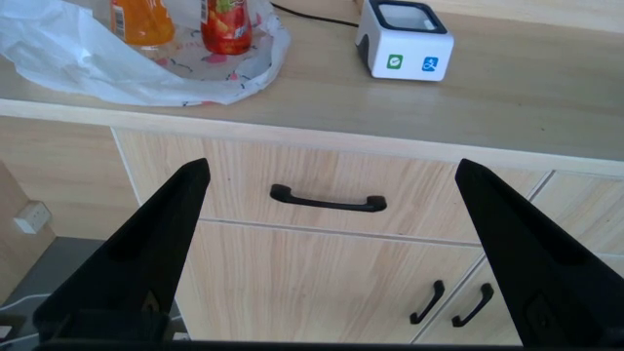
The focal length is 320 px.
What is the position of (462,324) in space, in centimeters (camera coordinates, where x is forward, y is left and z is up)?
(53.6, -24.7, -23.1)

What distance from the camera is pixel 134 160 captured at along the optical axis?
1.118 feet

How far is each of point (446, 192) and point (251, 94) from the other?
23.1 centimetres

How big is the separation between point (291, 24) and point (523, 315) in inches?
20.44

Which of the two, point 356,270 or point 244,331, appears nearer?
point 356,270

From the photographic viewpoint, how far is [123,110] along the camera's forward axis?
0.293 m

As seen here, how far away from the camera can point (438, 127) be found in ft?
1.093

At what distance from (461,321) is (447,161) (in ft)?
1.144

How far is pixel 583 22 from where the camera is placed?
2.237 feet

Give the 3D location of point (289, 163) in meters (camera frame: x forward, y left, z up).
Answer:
(0.333, 0.025, 0.022)

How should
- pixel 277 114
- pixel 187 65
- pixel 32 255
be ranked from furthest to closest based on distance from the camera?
1. pixel 32 255
2. pixel 187 65
3. pixel 277 114

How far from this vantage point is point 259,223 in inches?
15.77

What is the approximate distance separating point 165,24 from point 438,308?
0.563 meters

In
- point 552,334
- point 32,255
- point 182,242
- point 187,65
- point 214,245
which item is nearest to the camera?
point 552,334

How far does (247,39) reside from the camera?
41.0cm

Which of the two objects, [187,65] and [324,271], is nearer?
[187,65]

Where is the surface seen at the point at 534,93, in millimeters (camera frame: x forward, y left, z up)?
(424, -292, 122)

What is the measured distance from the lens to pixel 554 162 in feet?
1.059

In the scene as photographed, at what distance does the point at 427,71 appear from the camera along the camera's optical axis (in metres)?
0.393

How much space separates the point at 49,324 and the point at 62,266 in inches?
54.51

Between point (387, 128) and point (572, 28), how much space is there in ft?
2.042

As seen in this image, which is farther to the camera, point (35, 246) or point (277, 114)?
point (35, 246)

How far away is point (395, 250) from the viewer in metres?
0.425
